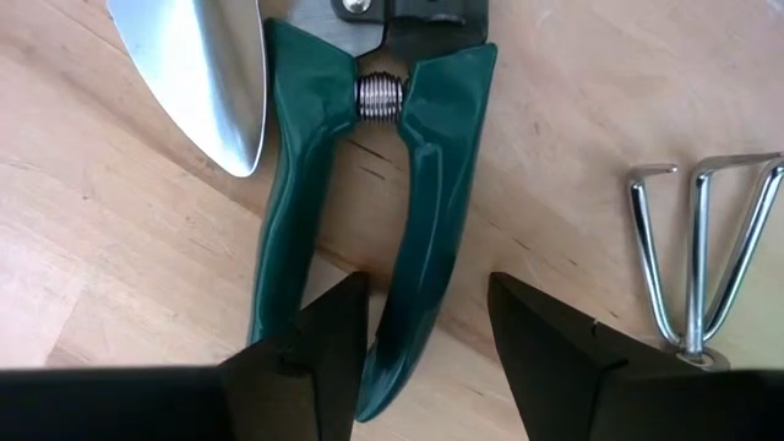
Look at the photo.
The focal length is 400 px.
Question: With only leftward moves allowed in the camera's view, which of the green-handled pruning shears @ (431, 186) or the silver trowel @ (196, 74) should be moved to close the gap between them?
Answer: The green-handled pruning shears.

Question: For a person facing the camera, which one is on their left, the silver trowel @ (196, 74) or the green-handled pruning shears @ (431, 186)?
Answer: The green-handled pruning shears.

